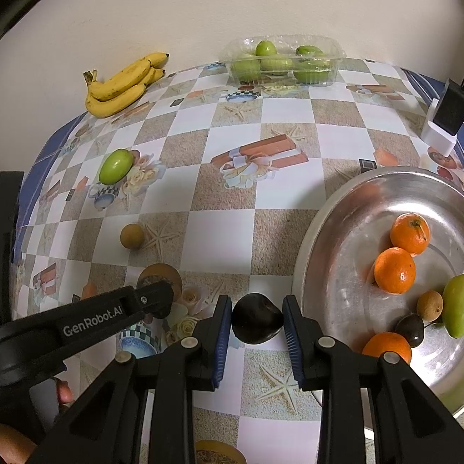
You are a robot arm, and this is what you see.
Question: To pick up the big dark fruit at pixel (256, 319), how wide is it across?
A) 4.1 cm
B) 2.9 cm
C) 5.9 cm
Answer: B)

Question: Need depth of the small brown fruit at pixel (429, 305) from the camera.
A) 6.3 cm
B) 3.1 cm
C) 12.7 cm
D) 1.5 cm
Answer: C)

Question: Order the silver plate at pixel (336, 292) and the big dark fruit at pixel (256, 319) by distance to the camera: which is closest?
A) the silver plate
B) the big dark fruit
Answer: B)

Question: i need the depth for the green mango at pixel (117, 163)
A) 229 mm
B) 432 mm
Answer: A)

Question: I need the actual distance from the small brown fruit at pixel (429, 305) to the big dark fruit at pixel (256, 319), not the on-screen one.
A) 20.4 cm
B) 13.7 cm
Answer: B)

